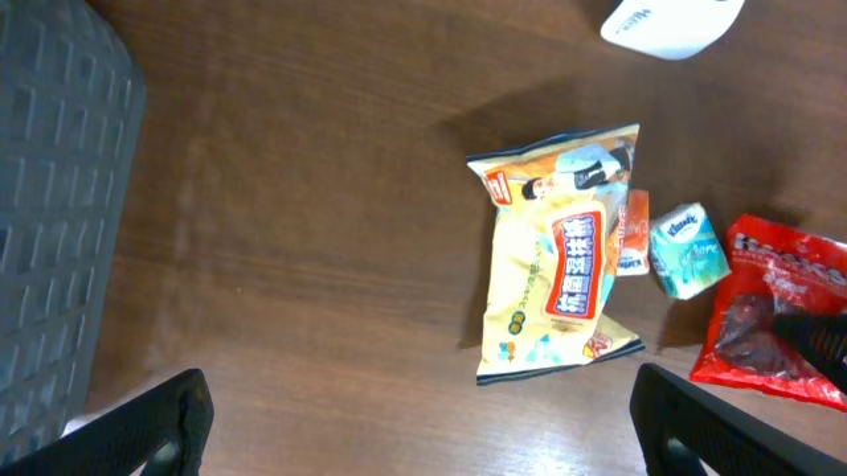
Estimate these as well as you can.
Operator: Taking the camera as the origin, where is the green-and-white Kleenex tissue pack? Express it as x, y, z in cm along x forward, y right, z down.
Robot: (37.9, 23.2, 1.2)
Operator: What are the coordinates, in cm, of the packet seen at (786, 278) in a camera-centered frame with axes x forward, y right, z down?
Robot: (38.4, 32.6, 3.5)
